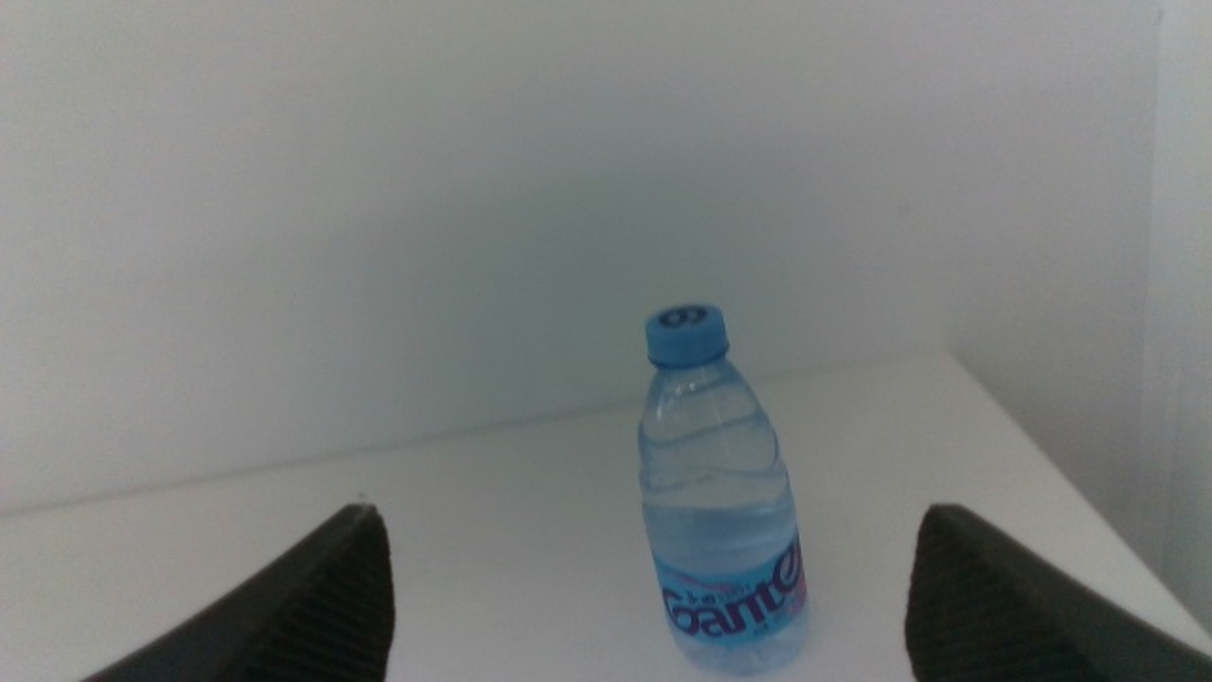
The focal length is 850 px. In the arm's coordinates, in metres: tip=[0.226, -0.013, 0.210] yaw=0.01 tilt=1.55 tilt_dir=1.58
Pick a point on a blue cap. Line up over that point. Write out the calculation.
Blue cap: pixel (686, 332)
Where the gripper would land: below the picture
Offset right in the picture ≈ 0.016 m
Offset up in the picture ≈ 0.204 m
Picture right, in the arm's axes = (cos(yaw), sin(yaw)) = (cos(0.01), sin(0.01)) = (1.000, 0.010)
Picture up, in the arm's axes = (-sin(yaw), cos(yaw)) = (-0.010, 1.000)
Move = offset right × picture right + offset up × picture up = 0.016 × (1.000, 0.010) + 0.204 × (-0.010, 1.000) = (0.014, 0.204) m
New position = tip + move = (0.226, -0.013) + (0.014, 0.204) = (0.240, 0.191) m
Length of the move = √(0.014² + 0.204²) = 0.204 m
Already lined up (within 0.02 m)? 0.204 ≥ 0.02, so no
